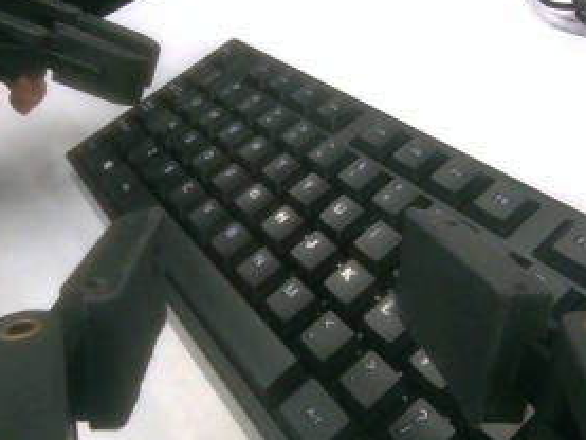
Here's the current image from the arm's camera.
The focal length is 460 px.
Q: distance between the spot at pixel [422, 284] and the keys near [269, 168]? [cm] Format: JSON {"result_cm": 12.3}
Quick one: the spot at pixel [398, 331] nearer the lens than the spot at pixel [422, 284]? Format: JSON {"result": false}
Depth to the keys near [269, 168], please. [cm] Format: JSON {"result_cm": 20.4}
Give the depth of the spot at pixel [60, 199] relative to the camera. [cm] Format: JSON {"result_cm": 24.9}
